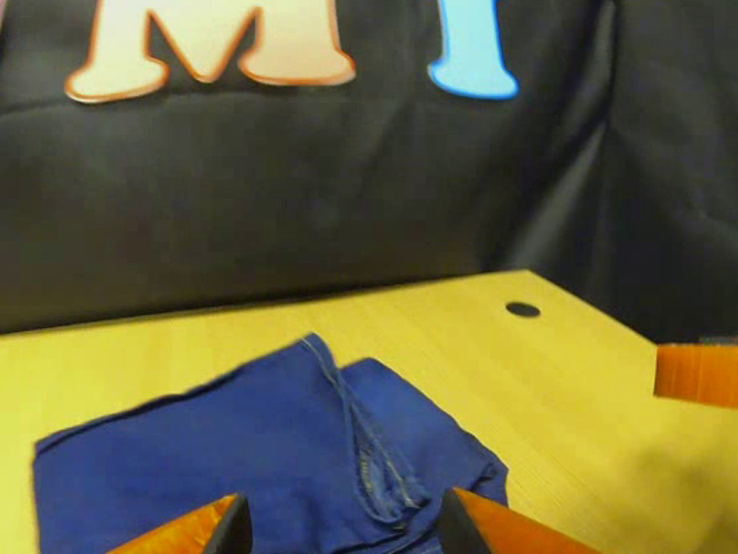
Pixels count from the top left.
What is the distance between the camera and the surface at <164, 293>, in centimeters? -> Depth: 48.7 cm.
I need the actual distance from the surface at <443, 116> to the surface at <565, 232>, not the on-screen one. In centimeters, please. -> It's about 34.8 cm.
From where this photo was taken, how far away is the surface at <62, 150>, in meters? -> 0.356 m or so.
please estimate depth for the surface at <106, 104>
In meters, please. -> 0.363 m.
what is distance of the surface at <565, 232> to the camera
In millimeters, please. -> Roughly 721 mm from the viewpoint.
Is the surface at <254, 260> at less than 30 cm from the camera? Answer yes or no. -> No
